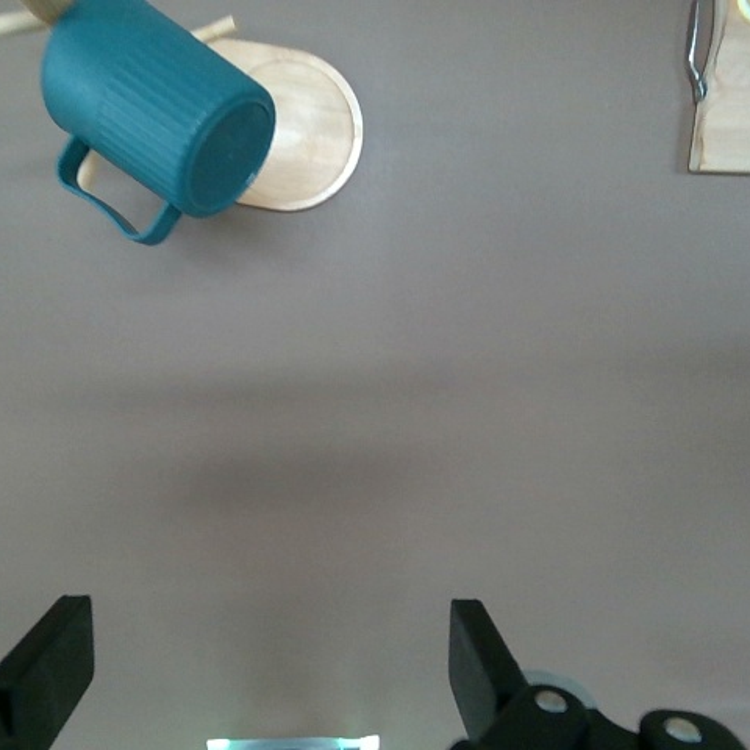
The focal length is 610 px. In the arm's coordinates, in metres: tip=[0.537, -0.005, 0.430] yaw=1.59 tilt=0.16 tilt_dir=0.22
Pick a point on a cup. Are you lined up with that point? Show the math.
Cup: pixel (152, 110)
Going straight down, the gripper lands at: (286, 338)
Error right in the picture ≈ -0.056 m
Error up in the picture ≈ 0.157 m
Picture right, in the arm's axes = (cos(yaw), sin(yaw)) = (cos(1.59), sin(1.59)) = (-0.019, 1.000)
Picture up, in the arm's axes = (-sin(yaw), cos(yaw)) = (-1.000, -0.019)
Move = error right × picture right + error up × picture up = -0.056 × (-0.019, 1.000) + 0.157 × (-1.000, -0.019) = (-0.156, -0.059) m
Target = tip + move = (0.537, -0.005) + (-0.156, -0.059) = (0.381, -0.064) m
Distance to move = √((-0.156)² + (-0.059)²) = 0.167 m
Lined up (within 0.02 m)? 0.167 ≥ 0.02, so no
